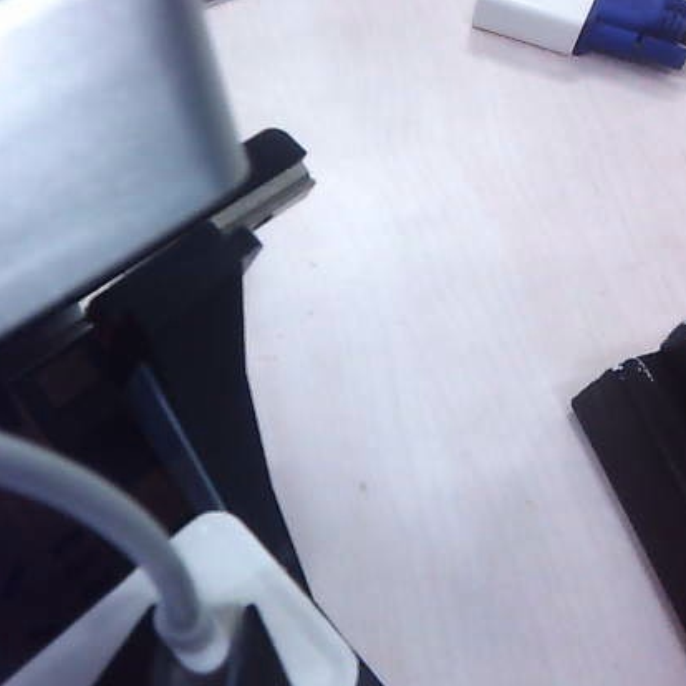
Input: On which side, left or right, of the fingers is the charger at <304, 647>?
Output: right
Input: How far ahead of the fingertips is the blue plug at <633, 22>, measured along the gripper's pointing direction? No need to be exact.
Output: 20 centimetres
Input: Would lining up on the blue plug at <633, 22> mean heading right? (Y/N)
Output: Y
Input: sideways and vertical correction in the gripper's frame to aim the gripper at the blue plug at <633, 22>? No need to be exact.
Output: right by 12 centimetres and up by 4 centimetres
